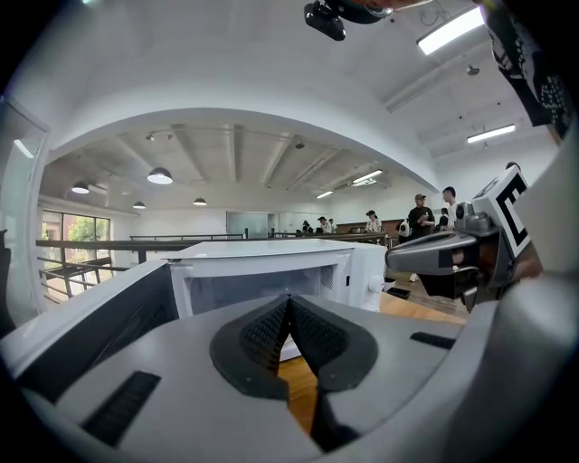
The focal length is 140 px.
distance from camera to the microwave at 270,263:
0.21 metres
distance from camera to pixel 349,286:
0.27 metres
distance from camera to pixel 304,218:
5.27 metres
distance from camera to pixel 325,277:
0.30 metres
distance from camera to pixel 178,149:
2.80 metres
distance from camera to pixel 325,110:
1.26 metres
